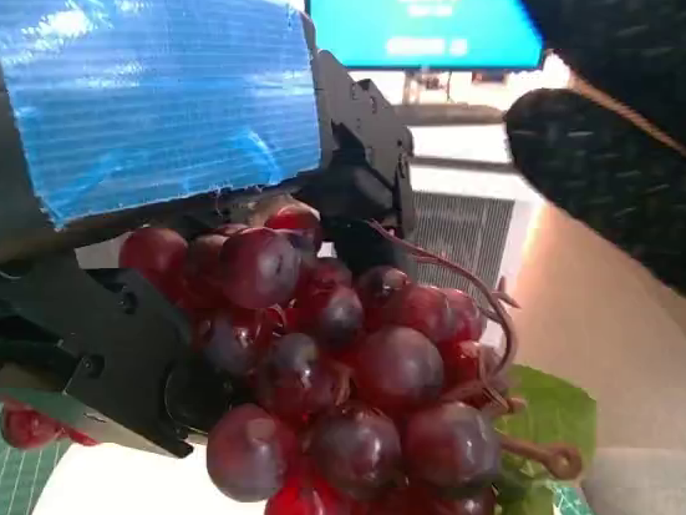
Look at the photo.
Find the real distance, not the image one, between pixel (0,514) and pixel (330,10). (in meters) Number only.
1.053
From this vantage point, how far off is pixel (330,10) (meters)? Number only.
1.053
If I'm looking through this camera, how far away is pixel (356,9) (meters)? Number only.
1.052
